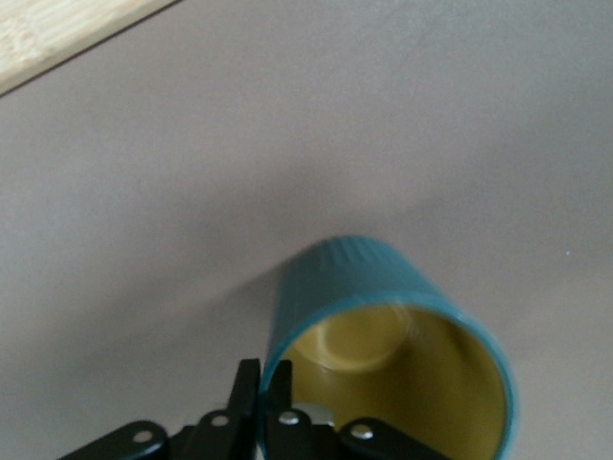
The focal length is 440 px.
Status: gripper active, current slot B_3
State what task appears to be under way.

A gripper seems to be grasping a cup by its rim.

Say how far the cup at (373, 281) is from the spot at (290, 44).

Around 11.2 cm.

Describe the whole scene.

A blue-teal cup with a yellow interior is at the bottom of the view, with black gripper fingers at its rim. The surface around it is plain and greyish. A corner of something pale that looks like wood shows at the top left.

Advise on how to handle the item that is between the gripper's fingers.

Grip the rim gently and keep it steady.

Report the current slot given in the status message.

The current slot is B_3.

